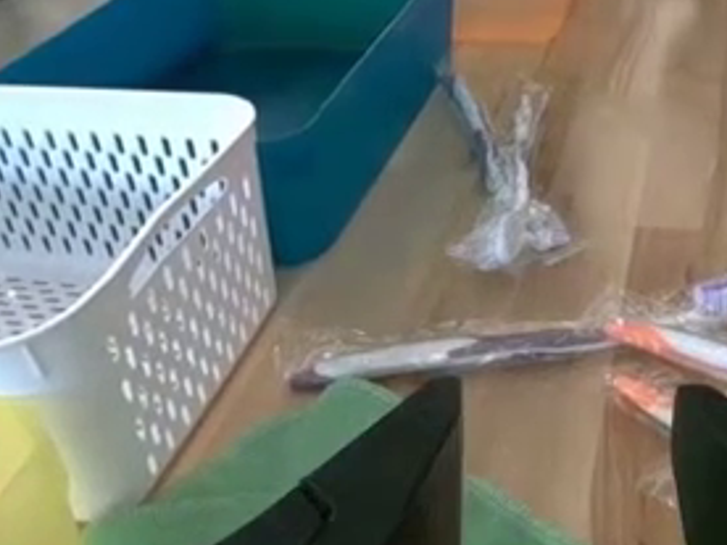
* **the spot at pixel (617,385) distance from lens:** 295 mm
* **the spot at pixel (6,40) distance from lens:** 3316 mm
* **the spot at pixel (72,543) distance from lens:** 261 mm
* **the spot at pixel (35,3) distance from lens:** 3631 mm
* **the spot at pixel (572,248) distance from lens:** 372 mm
* **the spot at pixel (304,269) distance from lens:** 391 mm
* **straight-line distance the spot at pixel (572,248) to the spot at pixel (6,40):** 3350 mm
